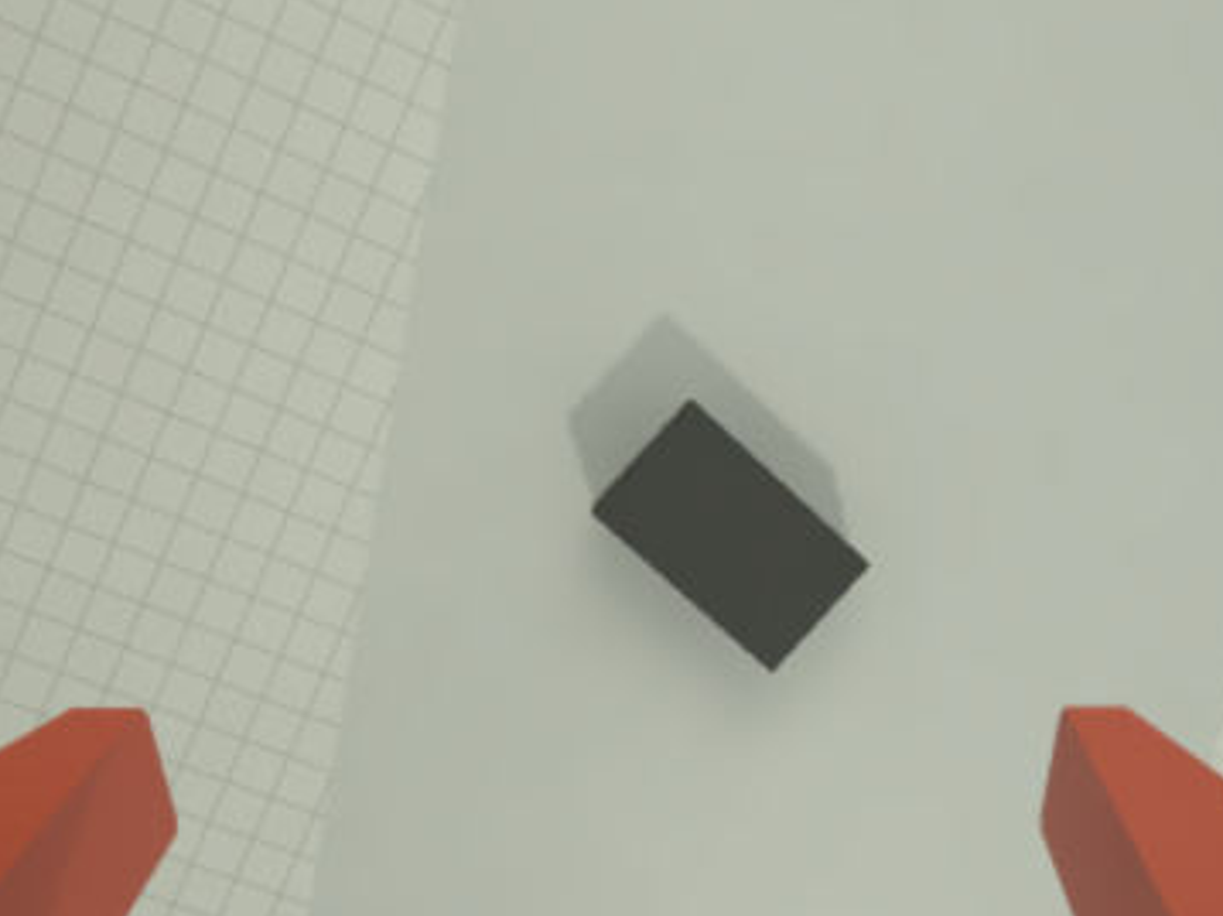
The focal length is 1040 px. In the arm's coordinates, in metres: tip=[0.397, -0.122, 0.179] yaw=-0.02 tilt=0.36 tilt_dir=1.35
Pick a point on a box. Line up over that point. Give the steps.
Box: at (729, 534)
Where the gripper would land: (622, 546)
Offset right in the picture ≈ 0.027 m
Offset up in the picture ≈ 0.007 m
Picture right, in the arm's axes = (cos(yaw), sin(yaw)) = (cos(-0.02), sin(-0.02)) = (1.000, -0.020)
Picture up, in the arm's axes = (-sin(yaw), cos(yaw)) = (0.020, 1.000)
Move = offset right × picture right + offset up × picture up = 0.027 × (1.000, -0.020) + 0.007 × (0.020, 1.000) = (0.027, 0.006) m
Goal = tip + move = (0.397, -0.122) + (0.027, 0.006) = (0.424, -0.116) m
Distance to move = √(0.027² + 0.006²) = 0.028 m
Lined up before moving (within 0.02 m)? 0.028 ≥ 0.02, so no
